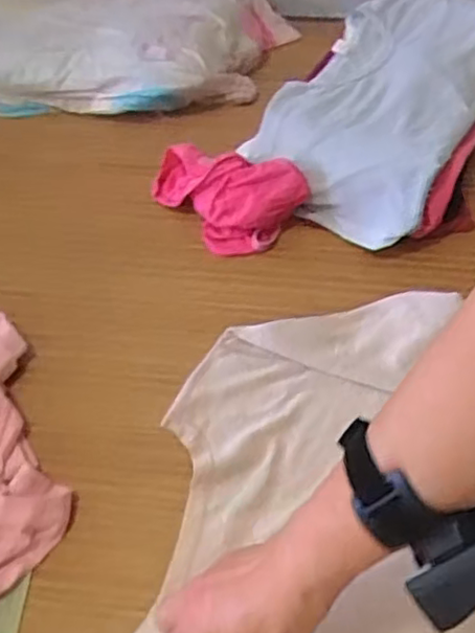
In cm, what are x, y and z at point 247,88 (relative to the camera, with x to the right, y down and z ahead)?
(1.4, -32.1, 94.4)

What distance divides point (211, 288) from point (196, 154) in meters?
0.164

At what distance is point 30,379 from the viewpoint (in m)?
0.672

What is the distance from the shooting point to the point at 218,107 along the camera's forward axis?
94.3cm

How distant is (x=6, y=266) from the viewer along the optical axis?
77.1 centimetres

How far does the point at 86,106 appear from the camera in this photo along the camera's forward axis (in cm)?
94.2

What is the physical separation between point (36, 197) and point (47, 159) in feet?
0.264

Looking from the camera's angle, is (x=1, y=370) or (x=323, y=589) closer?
(x=323, y=589)

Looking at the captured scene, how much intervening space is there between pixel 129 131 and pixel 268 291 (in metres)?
0.346

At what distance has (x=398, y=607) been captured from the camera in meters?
0.508

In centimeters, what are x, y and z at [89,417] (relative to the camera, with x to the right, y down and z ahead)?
(-13.7, 9.4, 64.7)

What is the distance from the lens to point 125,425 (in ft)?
2.102

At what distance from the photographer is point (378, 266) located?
0.740 meters

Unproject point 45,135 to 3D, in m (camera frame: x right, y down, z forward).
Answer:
(-0.265, -0.251, 0.942)

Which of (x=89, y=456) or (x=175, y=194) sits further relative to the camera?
(x=175, y=194)

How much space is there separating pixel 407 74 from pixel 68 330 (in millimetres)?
513

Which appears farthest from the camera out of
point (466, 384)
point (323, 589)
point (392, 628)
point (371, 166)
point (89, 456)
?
point (371, 166)

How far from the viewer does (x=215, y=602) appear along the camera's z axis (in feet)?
1.358

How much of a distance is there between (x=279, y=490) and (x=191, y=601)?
0.546 ft

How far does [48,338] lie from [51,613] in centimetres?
26.8

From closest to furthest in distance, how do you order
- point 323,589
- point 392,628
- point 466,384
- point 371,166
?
point 466,384 → point 323,589 → point 392,628 → point 371,166

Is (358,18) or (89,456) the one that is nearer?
(89,456)

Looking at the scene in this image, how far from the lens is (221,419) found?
0.624 metres
